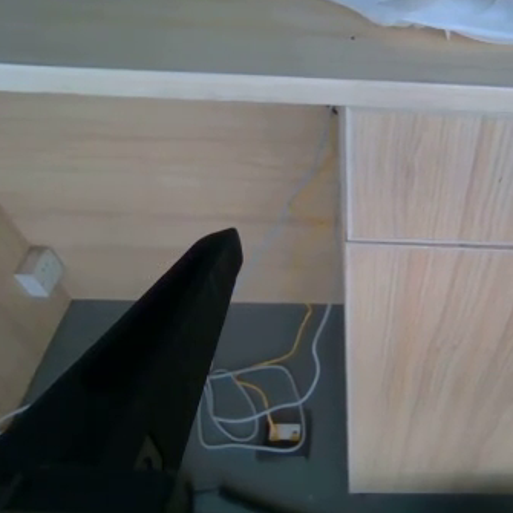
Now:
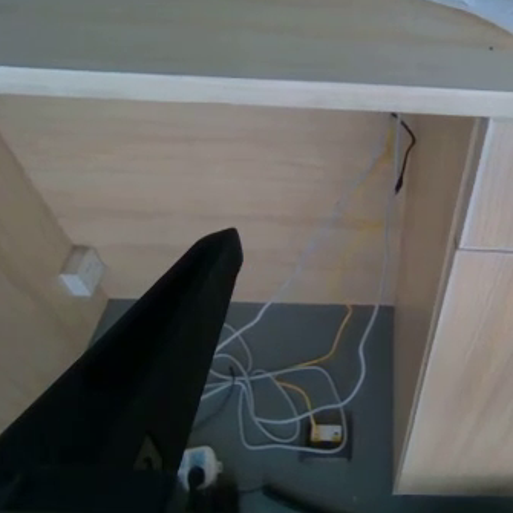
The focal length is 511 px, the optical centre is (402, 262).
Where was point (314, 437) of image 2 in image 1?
[272, 436]
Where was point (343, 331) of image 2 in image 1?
[303, 330]
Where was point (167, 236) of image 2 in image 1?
[124, 236]
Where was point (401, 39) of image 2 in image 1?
[264, 29]
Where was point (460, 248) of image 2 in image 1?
[348, 240]
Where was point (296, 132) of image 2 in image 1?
[243, 130]
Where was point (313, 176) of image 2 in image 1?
[264, 175]
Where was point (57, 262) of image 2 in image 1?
[12, 263]
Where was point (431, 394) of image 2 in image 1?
[358, 389]
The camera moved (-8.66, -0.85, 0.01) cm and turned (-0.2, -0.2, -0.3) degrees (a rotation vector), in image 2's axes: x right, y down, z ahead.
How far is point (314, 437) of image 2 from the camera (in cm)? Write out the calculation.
In image 1: (272, 436)
Lens distortion: small
Corrected for the turn = (272, 436) rotated by (0.2, 0.2, 0.3) degrees = (273, 433)
Shift in x = 273 - 314 = -41 px
Pixels from centre = 273 - 402 = -129 px
Depth = (focal length × move right - pixels from centre × move ahead) / shift = (511 × (-8.66) - (-129) × 0.01) / (-41) = (-4425.26 - (-1.29)) / (-41) = -4423.97 / (-41) = 107.9 cm
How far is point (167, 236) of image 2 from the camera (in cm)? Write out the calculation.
In image 1: (124, 236)
Lens distortion: small
Corrected for the turn = (124, 236) rotated by (0.2, 0.2, 0.3) degrees = (126, 233)
Shift in x = 126 - 167 = -41 px
Pixels from centre = 126 - 402 = -276 px
Depth = (focal length × move right - pixels from centre × move ahead) / shift = (511 × (-8.66) - (-276) × 0.01) / (-41) = (-4425.26 - (-2.76)) / (-41) = -4422.5 / (-41) = 107.9 cm
